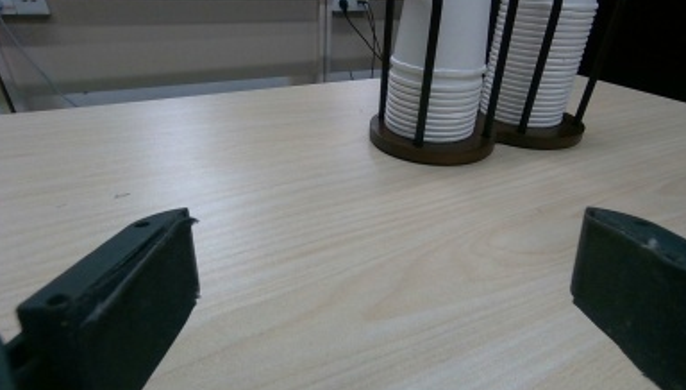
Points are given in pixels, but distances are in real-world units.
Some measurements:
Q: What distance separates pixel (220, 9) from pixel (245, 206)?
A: 145.7 cm.
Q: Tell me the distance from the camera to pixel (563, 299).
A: 17.8 cm.
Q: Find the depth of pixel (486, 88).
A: 35.2 cm.
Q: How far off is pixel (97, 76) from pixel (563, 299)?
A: 167.1 cm.
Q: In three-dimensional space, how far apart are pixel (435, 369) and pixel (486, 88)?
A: 28.2 cm.
